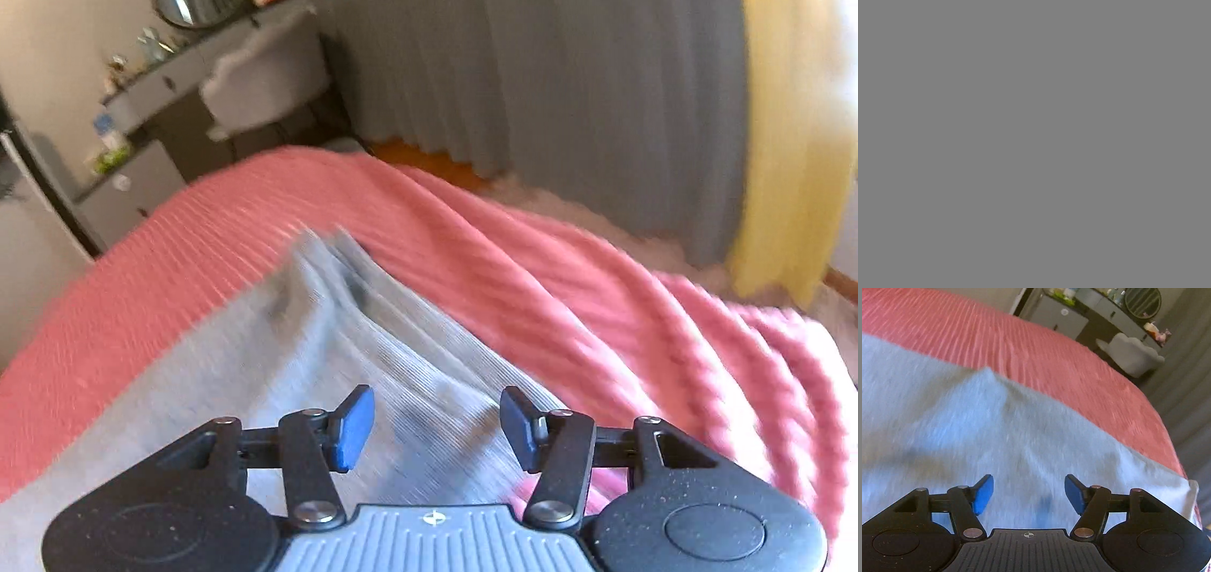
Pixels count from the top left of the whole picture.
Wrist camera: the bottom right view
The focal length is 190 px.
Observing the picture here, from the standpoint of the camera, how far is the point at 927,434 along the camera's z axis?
159 mm

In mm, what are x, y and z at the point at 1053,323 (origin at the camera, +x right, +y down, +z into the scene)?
(135, -812, 1280)

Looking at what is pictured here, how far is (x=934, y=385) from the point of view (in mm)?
194

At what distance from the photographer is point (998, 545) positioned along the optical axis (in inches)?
2.12

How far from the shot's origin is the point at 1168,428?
1180mm

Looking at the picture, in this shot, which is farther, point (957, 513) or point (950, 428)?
point (950, 428)

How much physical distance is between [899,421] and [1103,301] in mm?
1521

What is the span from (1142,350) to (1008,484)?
142.2 centimetres

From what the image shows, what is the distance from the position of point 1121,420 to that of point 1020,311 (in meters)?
1.35

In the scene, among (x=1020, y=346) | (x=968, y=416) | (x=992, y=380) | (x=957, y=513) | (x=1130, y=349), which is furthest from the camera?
(x=1130, y=349)

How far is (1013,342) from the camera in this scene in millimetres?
382

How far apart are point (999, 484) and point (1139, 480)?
0.778ft

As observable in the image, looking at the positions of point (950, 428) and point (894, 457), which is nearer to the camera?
point (894, 457)

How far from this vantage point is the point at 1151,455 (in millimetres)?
430

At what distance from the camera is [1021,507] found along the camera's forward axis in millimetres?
174

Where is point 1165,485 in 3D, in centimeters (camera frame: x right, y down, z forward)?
(28.0, 11.7, 32.7)

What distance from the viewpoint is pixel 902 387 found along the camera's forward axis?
0.555 feet
